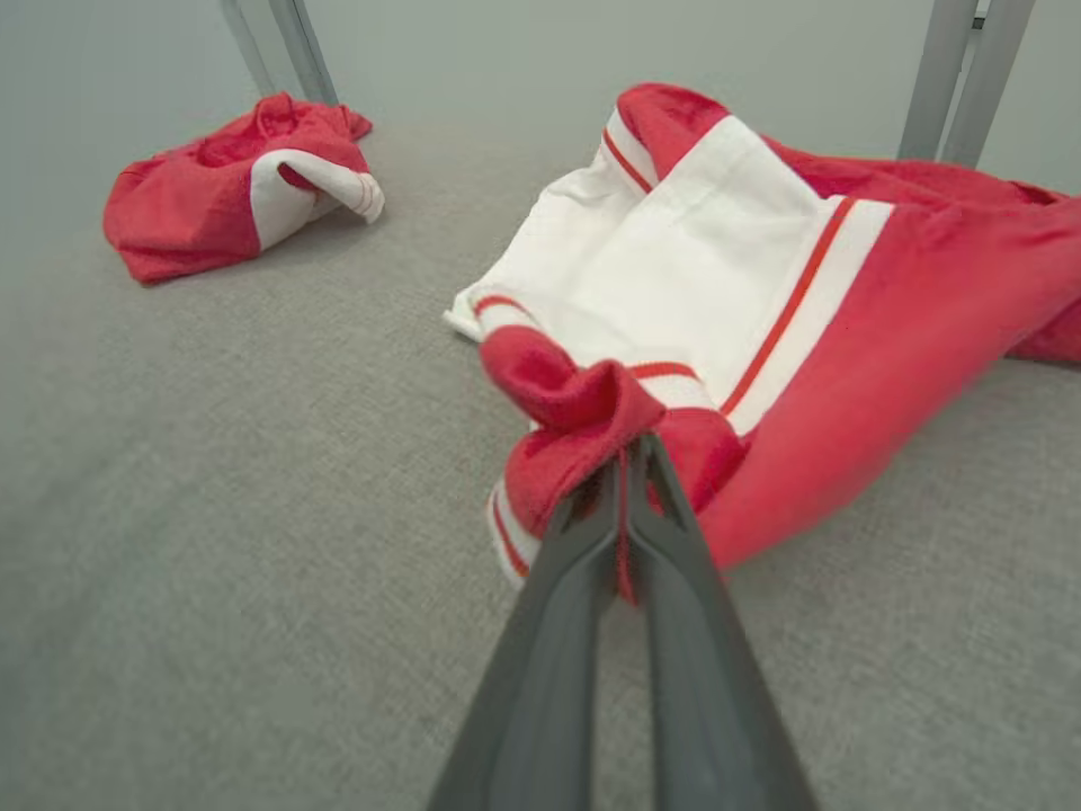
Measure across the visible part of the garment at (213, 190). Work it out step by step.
True size ≈ 15.5 cm
Endpoints: (103, 224), (357, 147)
Size in the image = √((357 - 103)² + (224 - 147)²) = 265 px
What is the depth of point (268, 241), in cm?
29.6
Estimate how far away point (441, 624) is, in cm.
14.6
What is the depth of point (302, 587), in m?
0.159
